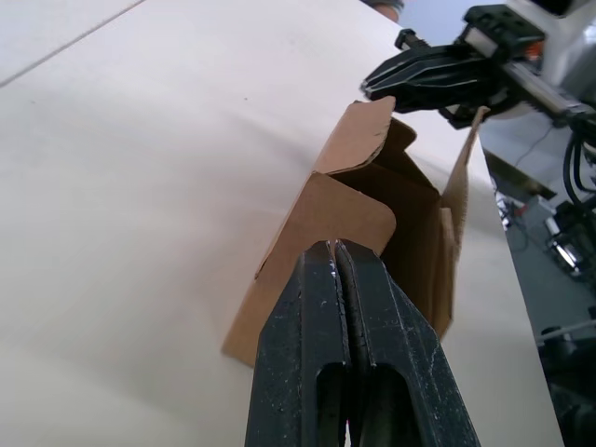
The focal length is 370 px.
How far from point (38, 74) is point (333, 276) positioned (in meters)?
0.23

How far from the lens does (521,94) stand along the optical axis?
7.29 inches

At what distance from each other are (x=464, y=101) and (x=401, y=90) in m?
0.04

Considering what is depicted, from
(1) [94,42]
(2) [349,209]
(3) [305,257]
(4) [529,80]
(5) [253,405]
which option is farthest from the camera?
(1) [94,42]

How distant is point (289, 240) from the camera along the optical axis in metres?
0.12

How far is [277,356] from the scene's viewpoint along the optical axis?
6.0 cm

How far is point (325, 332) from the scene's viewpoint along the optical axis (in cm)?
6.1

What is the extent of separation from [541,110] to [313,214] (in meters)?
0.14

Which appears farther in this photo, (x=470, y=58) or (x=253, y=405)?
(x=470, y=58)

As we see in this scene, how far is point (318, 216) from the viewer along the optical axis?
115 millimetres

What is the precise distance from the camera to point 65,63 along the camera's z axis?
222mm

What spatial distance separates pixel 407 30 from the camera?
0.23 m

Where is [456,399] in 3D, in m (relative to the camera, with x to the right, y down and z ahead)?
(0.025, 0.028, 0.057)

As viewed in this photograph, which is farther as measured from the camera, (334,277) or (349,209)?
(349,209)

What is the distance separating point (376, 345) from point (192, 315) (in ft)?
0.37

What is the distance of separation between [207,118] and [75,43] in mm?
97

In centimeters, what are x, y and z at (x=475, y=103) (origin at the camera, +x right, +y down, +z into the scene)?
(9.5, -6.4, 19.7)

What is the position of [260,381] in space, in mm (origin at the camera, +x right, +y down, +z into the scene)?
(-6, 25, 58)

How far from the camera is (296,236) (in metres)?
0.12

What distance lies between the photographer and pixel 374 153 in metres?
0.12

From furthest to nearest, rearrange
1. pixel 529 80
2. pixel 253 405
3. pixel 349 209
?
1. pixel 529 80
2. pixel 349 209
3. pixel 253 405

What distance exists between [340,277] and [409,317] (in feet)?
0.05

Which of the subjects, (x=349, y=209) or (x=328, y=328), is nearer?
(x=328, y=328)
